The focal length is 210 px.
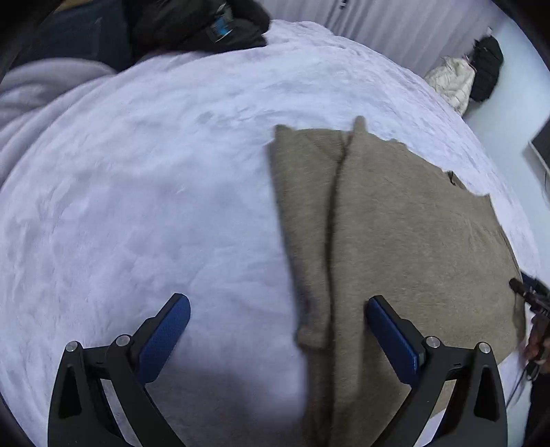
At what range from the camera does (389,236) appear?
0.146 metres

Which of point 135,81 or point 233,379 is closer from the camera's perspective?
point 233,379

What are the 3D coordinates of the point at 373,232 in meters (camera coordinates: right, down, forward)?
(0.070, -0.001, 0.141)

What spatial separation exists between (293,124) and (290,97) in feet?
0.220

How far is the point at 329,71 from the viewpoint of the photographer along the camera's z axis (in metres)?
0.306

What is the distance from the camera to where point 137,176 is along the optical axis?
0.418ft

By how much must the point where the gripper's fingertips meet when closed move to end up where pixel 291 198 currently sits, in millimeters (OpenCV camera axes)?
(10, -58, 6)

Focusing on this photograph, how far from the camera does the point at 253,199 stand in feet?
0.471

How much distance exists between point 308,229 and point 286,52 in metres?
0.461

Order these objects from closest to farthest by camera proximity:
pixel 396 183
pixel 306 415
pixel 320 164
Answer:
1. pixel 306 415
2. pixel 320 164
3. pixel 396 183

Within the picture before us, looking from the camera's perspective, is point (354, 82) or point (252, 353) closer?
point (252, 353)

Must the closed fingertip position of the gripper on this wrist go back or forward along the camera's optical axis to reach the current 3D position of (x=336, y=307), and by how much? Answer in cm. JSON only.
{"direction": "back", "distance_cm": 2.7}

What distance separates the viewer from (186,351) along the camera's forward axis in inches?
3.43

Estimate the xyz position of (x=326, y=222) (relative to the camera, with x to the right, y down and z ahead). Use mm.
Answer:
(32, -8, 134)

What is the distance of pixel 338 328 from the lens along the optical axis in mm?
99

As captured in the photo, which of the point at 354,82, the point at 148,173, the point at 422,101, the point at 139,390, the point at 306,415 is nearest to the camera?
the point at 139,390

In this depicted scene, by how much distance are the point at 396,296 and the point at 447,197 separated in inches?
8.11

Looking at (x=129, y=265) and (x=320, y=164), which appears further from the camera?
(x=320, y=164)

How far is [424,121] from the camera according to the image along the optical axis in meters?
0.348

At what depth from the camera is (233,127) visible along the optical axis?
0.587 ft

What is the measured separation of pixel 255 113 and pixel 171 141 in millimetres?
96

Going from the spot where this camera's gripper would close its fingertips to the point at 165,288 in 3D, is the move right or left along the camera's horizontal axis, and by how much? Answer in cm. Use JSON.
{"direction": "left", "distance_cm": 5.9}

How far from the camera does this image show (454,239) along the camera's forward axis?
6.82 inches

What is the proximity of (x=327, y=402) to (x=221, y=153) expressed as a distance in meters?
0.186

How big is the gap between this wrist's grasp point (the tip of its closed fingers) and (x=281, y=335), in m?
0.032

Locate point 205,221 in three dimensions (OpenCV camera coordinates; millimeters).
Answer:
(-44, -9, 126)

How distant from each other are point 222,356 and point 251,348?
0.016 metres
